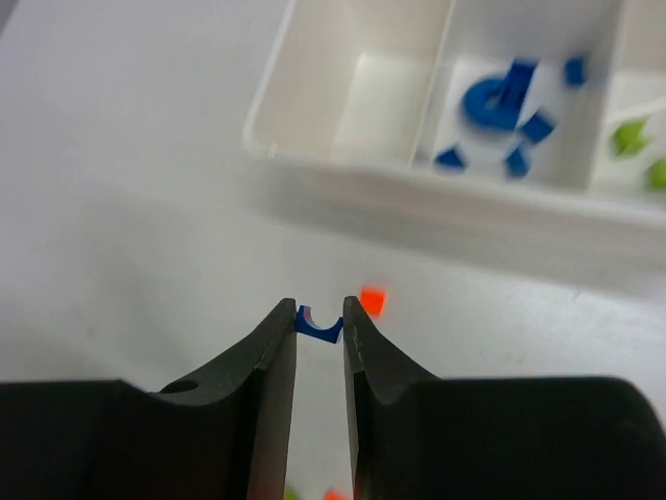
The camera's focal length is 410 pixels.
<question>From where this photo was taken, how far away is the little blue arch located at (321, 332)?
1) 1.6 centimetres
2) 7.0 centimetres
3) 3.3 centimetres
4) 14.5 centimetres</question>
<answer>4</answer>
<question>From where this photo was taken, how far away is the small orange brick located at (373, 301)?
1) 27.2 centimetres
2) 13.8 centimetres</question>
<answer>1</answer>
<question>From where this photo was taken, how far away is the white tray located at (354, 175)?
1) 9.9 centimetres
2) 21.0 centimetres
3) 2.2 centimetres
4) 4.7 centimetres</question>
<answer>2</answer>
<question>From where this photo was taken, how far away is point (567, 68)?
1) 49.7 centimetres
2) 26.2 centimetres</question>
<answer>2</answer>
